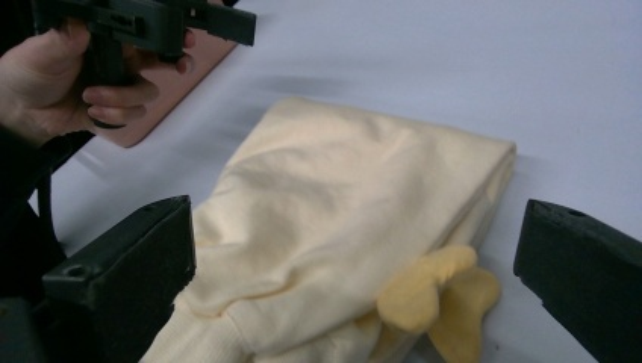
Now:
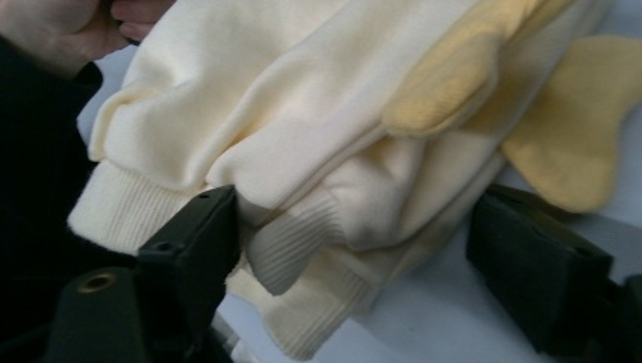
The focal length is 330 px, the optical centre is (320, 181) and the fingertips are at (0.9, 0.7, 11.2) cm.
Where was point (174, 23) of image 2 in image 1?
[230, 201]
